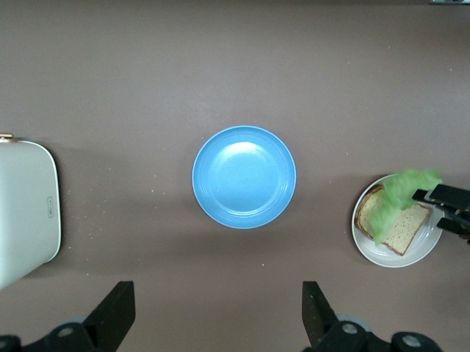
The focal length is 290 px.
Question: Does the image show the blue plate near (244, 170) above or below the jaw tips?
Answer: above

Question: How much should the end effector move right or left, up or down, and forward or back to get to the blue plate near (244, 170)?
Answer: 23 mm right / 45 mm up / 399 mm forward

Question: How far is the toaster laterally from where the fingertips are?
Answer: 320 mm left

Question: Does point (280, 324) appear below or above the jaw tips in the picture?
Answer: below

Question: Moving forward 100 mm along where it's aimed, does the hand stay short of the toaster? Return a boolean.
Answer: true

